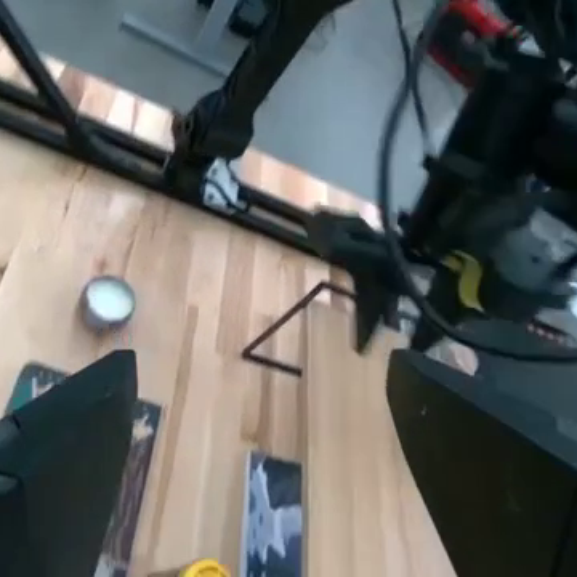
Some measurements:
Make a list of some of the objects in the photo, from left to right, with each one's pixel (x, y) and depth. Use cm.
1. white tealight candle: [109, 298]; 58.3 cm
2. dark rectangular card: [271, 545]; 54.1 cm

